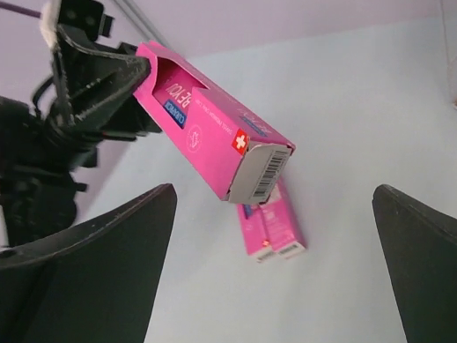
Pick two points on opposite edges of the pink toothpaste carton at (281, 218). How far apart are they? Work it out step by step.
True span ≈ 4.3 cm
Endpoints: (265, 224), (294, 214)
Apparent span = √((294 - 265)² + (224 - 214)²) = 31 px
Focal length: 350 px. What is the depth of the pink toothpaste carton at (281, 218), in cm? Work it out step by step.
Distance from the camera = focal length × true span / apparent span = 350 × 4.3 / 31 = 48.5 cm
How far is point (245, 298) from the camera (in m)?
0.471
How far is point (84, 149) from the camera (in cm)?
34.5
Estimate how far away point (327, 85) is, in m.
0.642
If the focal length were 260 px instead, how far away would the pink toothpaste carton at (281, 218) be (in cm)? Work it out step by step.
Distance from the camera = focal length × true span / apparent span = 260 × 4.3 / 31 = 36.1 cm
